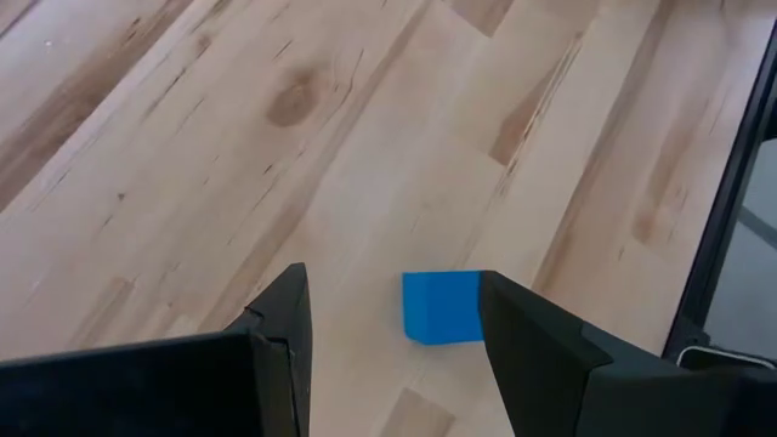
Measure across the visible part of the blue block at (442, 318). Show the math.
Actual size ≈ 3.1 cm
Endpoints: (440, 273), (444, 344)
Size in the image = sqrt((444 - 440)^2 + (344 - 273)^2) = 71 px
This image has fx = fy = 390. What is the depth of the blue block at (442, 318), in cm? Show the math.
Distance from the camera = focal length * actual size / size in the image = 390 * 3.1 / 71 = 17.0 cm
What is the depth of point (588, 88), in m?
0.247
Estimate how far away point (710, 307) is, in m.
0.244
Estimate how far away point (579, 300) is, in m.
0.222
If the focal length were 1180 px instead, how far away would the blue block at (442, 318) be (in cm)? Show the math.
Distance from the camera = focal length * actual size / size in the image = 1180 * 3.1 / 71 = 51.5 cm
